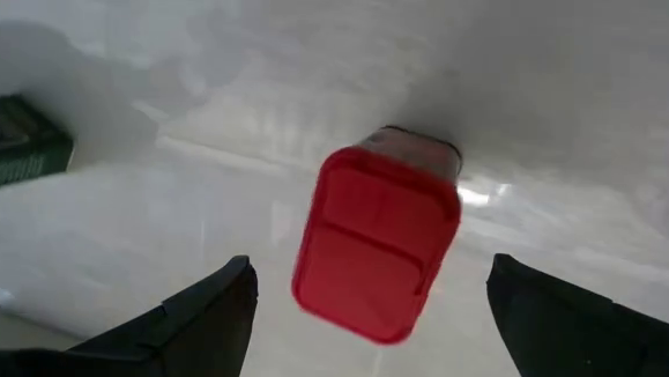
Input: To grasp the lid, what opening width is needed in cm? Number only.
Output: 3.8
